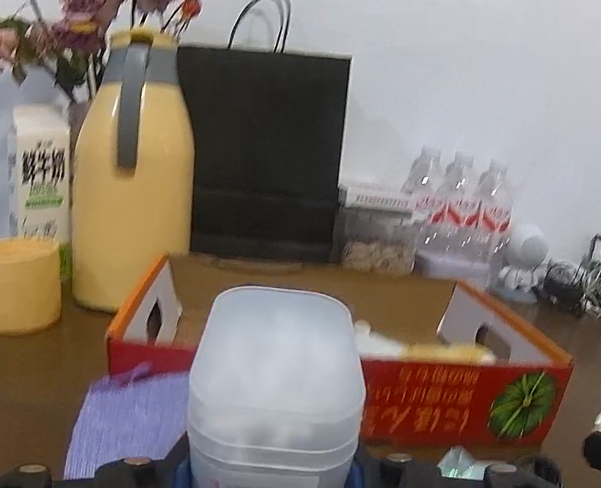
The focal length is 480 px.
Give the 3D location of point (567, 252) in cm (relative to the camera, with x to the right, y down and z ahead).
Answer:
(52.3, -0.2, 83.9)

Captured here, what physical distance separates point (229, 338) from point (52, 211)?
530 millimetres

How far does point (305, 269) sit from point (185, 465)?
1.288 feet

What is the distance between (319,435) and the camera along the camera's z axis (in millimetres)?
101

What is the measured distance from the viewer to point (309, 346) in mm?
119

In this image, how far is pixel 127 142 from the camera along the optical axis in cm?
43.7

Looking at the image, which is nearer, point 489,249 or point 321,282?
point 321,282

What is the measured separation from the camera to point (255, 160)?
632 millimetres

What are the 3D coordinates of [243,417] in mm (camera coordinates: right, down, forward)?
(-13, 38, 100)

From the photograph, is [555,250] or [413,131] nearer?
[413,131]

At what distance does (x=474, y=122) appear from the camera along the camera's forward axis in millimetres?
768

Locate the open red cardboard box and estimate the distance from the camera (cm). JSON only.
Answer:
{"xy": [465, 398], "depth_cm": 29.7}

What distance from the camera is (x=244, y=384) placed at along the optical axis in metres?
0.105

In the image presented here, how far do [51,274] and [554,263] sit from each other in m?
0.792

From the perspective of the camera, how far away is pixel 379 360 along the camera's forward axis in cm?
28.1

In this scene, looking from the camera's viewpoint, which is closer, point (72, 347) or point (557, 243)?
point (72, 347)

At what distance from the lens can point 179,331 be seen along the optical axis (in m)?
0.459

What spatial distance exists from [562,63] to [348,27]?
1.353 feet

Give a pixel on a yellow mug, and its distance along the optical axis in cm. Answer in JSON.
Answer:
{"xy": [16, 286], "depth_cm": 40.0}
